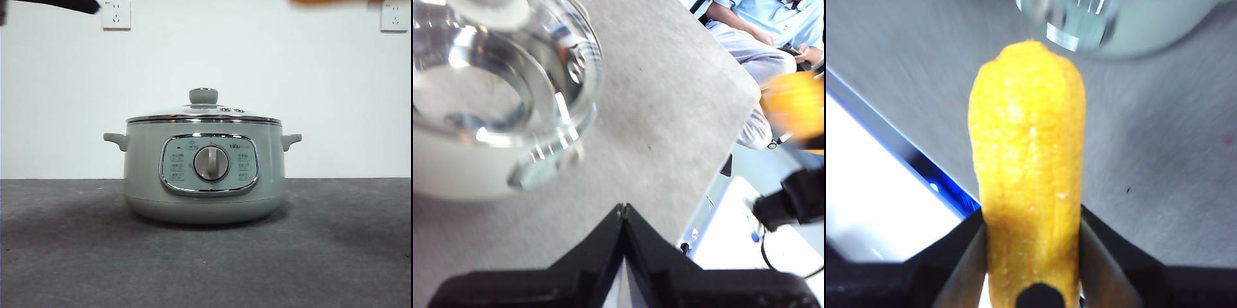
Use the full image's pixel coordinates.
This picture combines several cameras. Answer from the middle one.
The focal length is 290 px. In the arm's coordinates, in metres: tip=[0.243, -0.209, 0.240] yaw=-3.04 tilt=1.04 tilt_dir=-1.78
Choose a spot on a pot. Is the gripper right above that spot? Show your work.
Pot: pixel (470, 174)
Spot straight below the gripper: (523, 294)
Error right in the image ~ -0.075 m
Error up in the image ~ 0.077 m
Image right, in the arm's axes = (cos(yaw), sin(yaw)) = (cos(-3.04), sin(-3.04)) = (-0.995, -0.101)
Image up, in the arm's axes = (-sin(yaw), cos(yaw)) = (0.101, -0.995)
Move = error right * image right + error up * image up = -0.075 * (-0.995, -0.101) + 0.077 * (0.101, -0.995) = (0.082, -0.069) m
Goal = tip + move = (0.243, -0.209) + (0.082, -0.069) = (0.325, -0.278) m
Distance to move = sqrt(0.082**2 + (-0.069)**2) = 0.107 m
Lined up (within 0.02 m)? 0.107 >= 0.02, so no
